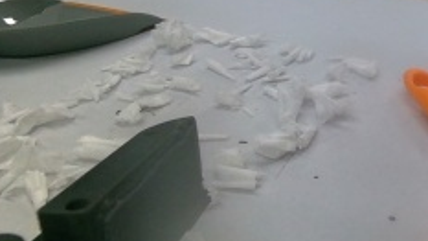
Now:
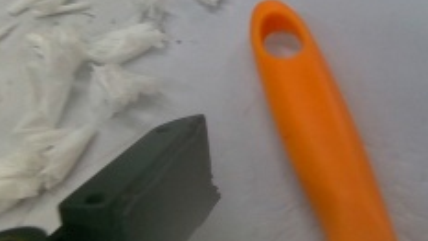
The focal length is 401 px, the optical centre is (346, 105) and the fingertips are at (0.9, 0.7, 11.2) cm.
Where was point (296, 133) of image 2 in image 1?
out of view
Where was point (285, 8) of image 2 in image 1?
[424, 71]
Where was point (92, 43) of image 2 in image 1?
[308, 88]
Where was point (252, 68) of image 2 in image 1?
[408, 100]
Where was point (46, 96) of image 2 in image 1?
[290, 108]
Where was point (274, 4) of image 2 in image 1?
[417, 69]
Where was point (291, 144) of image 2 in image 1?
out of view
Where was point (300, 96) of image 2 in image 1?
out of view
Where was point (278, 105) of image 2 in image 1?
out of view
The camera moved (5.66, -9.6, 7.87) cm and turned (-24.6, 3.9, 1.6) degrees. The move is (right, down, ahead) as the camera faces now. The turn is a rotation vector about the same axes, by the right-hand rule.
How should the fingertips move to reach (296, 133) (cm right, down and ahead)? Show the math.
Match in image 1: out of view, so can't triangulate
Depth ≈ 13.0 cm
Right of the camera = (x − centre x) × depth / focal length = (296 − 346) × 13.0 / 401 = -1.6 cm
Down from the camera = (y − centre y) × depth / focal length = (133 − 105) × 13.0 / 401 = 0.9 cm
From the fingertips = (right, down, depth) − fingertips = (-1.6, 0.9, 13.0) − (0.9, 0.7, 11.2) = (-2.5, 0.2, 1.8) cm
Between the fingers? no
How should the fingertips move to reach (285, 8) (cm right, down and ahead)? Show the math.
Match in image 1: (424, 71)
Lens distortion: small
Without the rotation = (424, 71) rotated by (24.6, -3.9, -1.6) degrees = (401, -122)
Disparity in y = -122 − 8 = -130 px
Pixels from centre = -122 − 105 = -227 px
Depth = (focal length × move down − pixels from centre × move ahead) / disparity = (401 × (-9.6) − (-227) × 7.87) / (-130) = (-3849.6 − (-1786.49)) / (-130) = -2063.11 / (-130) = 15.9 cm
Right of the camera = (x − centre x) × depth / focal length = (285 − 346) × 15.9 / 401 = -2.4 cm
Down from the camera = (y − centre y) × depth / focal length = (8 − 105) × 15.9 / 401 = -3.8 cm
From the fingertips = (right, down, depth) − fingertips = (-2.4, -3.8, 15.9) − (0.9, 0.7, 11.2) = (-3.3, -4.5, 4.7) cm
Between the fingers? no
